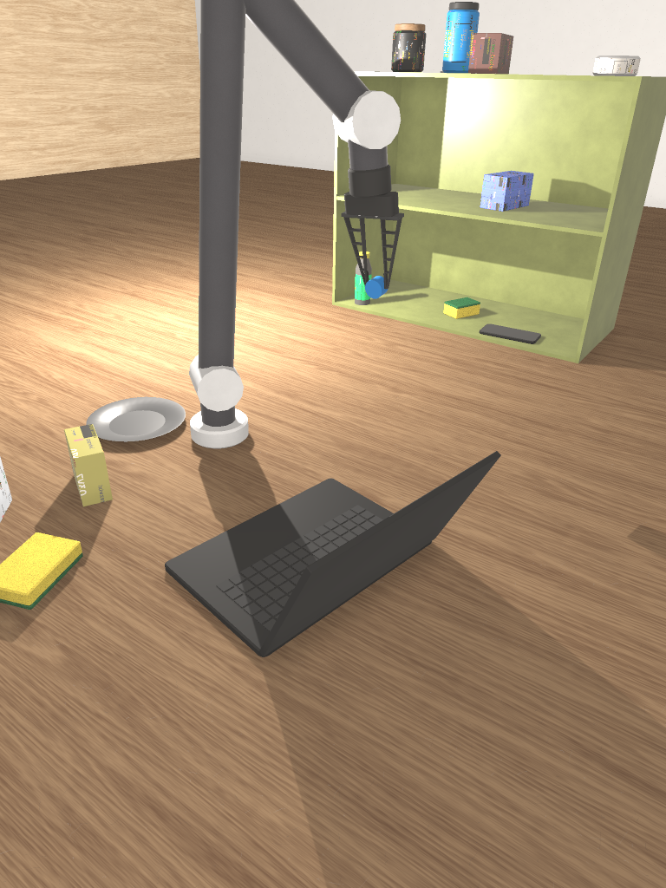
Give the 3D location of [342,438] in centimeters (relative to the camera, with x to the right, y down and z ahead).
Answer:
(1.7, -1.0, 120.0)

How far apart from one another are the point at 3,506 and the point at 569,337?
53.09 inches

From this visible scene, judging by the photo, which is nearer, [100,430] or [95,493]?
[95,493]

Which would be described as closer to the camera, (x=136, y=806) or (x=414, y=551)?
(x=136, y=806)

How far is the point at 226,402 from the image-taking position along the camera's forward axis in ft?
3.70

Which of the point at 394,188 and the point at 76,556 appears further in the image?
the point at 394,188

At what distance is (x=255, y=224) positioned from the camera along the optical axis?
2862 millimetres

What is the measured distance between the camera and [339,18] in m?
3.98

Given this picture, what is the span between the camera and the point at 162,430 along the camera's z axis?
1192 millimetres

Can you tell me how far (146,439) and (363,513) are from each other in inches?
17.17

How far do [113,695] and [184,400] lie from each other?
2.390 feet

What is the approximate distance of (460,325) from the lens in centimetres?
172.4

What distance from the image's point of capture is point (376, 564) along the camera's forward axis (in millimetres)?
785

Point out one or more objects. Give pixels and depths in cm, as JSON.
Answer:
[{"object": "laptop", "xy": [298, 536], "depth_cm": 92.6}, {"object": "cylinder", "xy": [375, 287], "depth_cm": 115.5}]

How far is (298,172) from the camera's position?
436.3 cm

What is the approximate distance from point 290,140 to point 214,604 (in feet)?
14.45

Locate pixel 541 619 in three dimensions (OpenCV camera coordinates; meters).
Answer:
(0.261, 0.220, 0.809)

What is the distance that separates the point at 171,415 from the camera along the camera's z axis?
124.7cm
